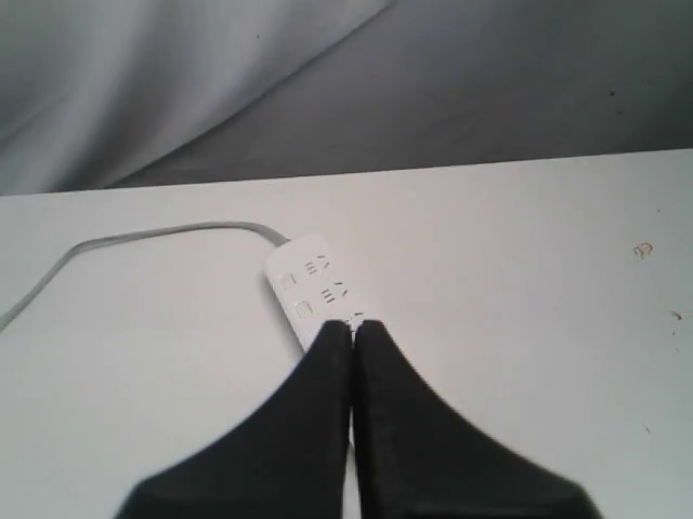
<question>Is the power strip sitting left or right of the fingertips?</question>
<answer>Left for the power strip.</answer>
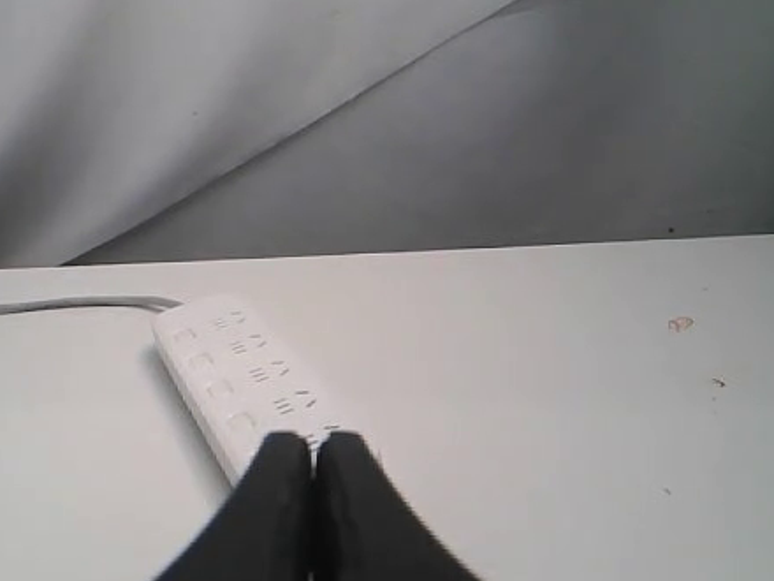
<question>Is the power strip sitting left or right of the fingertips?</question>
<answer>Left for the power strip.</answer>
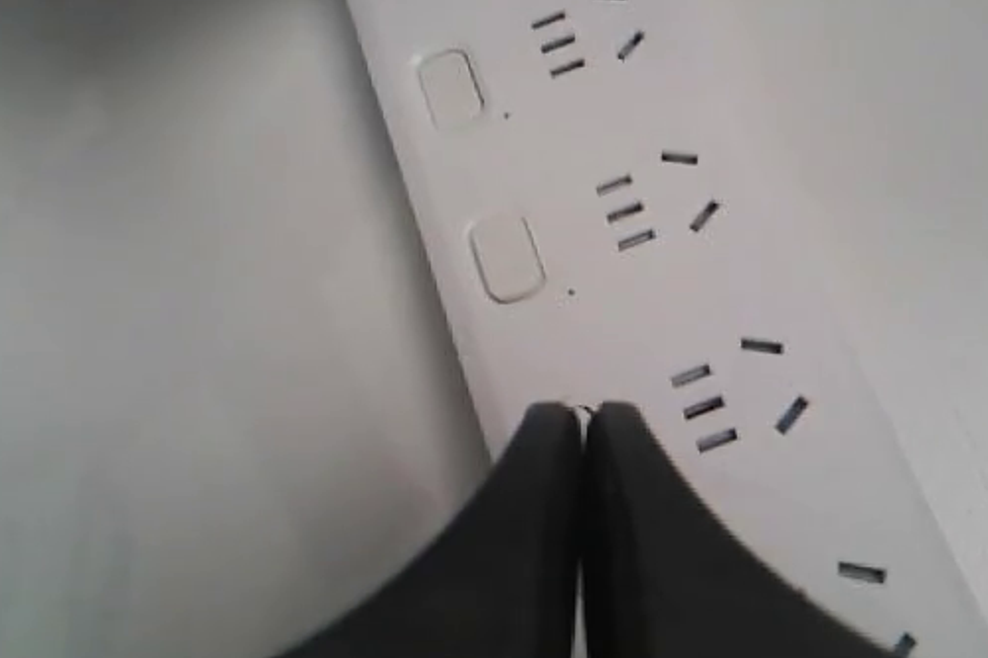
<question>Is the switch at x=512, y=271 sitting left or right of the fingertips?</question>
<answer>Left for the switch at x=512, y=271.</answer>
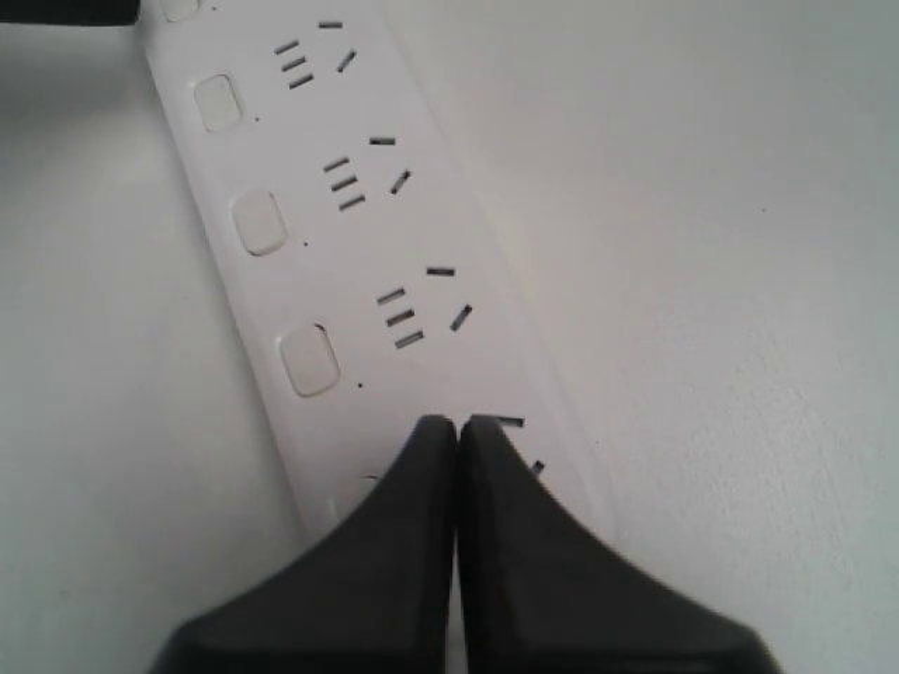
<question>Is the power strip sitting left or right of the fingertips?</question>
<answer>Left for the power strip.</answer>
